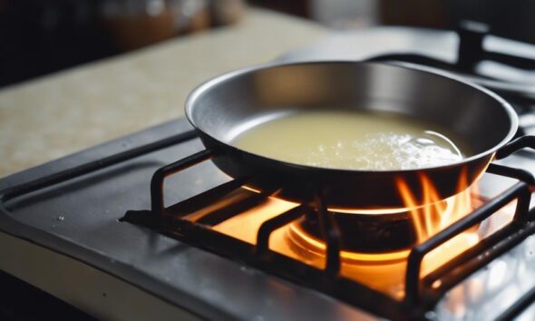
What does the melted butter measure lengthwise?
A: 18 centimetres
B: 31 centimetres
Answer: A
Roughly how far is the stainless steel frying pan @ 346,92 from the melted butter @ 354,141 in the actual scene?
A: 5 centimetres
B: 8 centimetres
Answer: B
